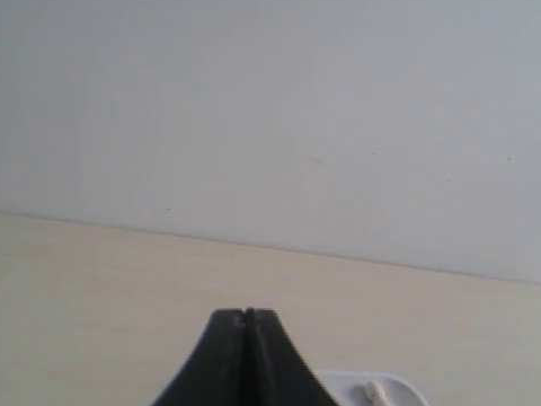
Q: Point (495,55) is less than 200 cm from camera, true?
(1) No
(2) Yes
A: 2
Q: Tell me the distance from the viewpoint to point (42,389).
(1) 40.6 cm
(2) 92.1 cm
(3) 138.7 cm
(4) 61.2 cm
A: 1
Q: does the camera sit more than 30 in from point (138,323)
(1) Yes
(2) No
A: 2
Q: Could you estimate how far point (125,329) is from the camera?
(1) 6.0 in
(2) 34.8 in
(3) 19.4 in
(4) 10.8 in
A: 3
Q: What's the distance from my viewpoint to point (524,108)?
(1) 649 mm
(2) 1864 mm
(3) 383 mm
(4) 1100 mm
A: 1
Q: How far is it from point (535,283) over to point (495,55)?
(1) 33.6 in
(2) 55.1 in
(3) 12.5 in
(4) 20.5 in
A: 3
